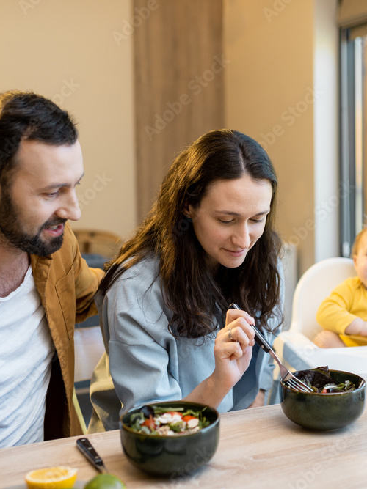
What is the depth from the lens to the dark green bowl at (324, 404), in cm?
112.6
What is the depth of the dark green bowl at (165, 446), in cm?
95.8
